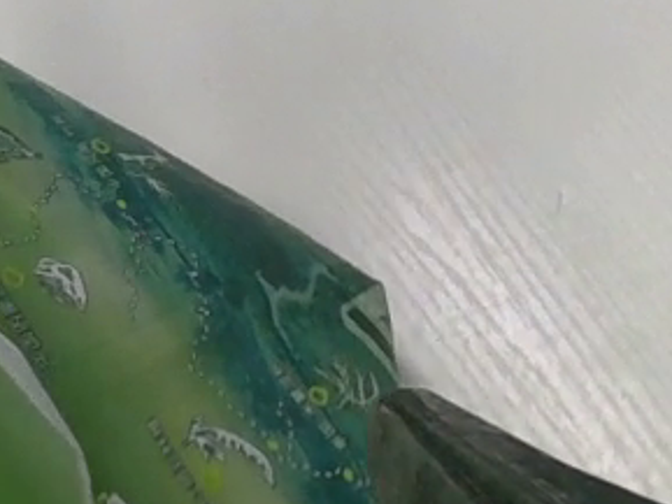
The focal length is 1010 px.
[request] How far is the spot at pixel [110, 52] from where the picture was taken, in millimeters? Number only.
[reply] 423
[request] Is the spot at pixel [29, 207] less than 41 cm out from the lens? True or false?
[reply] true
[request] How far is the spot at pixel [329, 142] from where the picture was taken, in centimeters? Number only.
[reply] 38.7
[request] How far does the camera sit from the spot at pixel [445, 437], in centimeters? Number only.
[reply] 12.4
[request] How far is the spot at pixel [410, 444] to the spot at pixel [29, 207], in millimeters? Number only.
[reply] 117
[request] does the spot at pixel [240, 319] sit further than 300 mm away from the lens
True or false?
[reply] false
